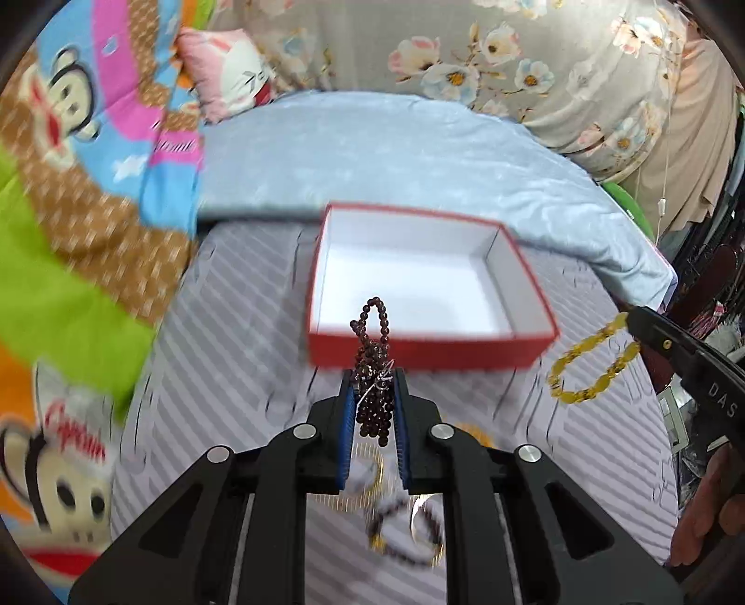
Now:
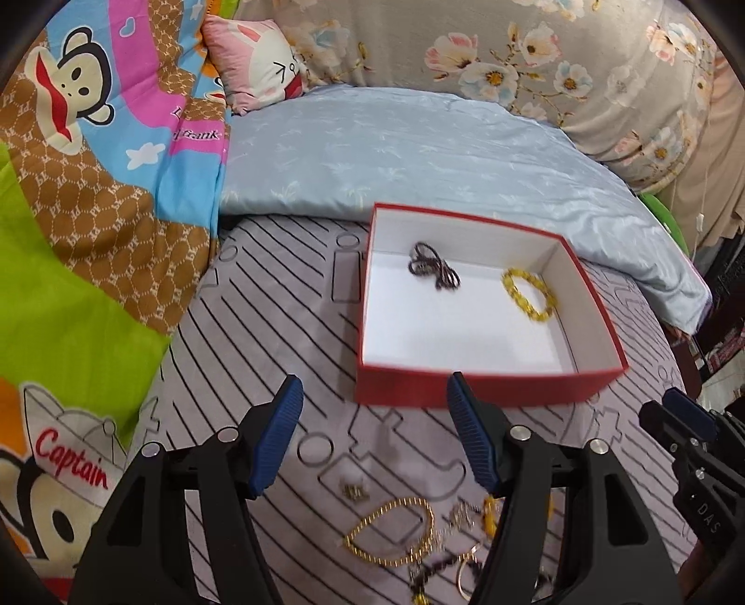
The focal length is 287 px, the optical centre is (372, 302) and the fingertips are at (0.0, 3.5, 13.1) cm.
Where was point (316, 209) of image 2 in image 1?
[280, 210]
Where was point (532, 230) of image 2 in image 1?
[472, 219]
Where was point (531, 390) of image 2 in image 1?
[469, 353]
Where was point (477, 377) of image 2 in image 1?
[418, 340]
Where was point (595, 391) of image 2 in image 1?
[533, 359]
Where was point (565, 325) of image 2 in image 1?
[506, 300]
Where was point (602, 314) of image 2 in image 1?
[536, 291]
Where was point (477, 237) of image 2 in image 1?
[421, 228]
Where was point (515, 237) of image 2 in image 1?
[456, 226]
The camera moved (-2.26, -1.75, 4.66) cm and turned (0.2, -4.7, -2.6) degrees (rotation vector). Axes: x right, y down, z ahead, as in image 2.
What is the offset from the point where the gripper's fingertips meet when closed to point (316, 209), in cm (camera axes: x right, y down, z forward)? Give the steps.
Same point in image 1: (280, 210)
Lens distortion: small
With the camera's turn undone = (280, 210) rotated by (-0.2, 4.7, 2.6) degrees = (310, 210)
Parallax in x = 310 - 316 = -6 px, too small to triangulate
Estimated depth ≈ 33.1 cm
Right of the camera ≈ -6.8 cm
Down from the camera ≈ -11.3 cm
From the fingertips = (right, down, depth) - fingertips = (-6.8, -11.3, 33.1) - (0.0, 3.5, 13.1) = (-6.8, -14.8, 20.0) cm
Between the fingers? no
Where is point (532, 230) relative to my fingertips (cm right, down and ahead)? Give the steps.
Same point in image 1: (472, 219)
Lens distortion: too large to triangulate
Estimated depth ≈ 28.2 cm
Right of the camera ≈ 18.1 cm
Down from the camera ≈ -8.2 cm
From the fingertips = (right, down, depth) - fingertips = (18.1, -8.2, 28.2) - (0.0, 3.5, 13.1) = (18.1, -11.7, 15.1) cm
Between the fingers? no
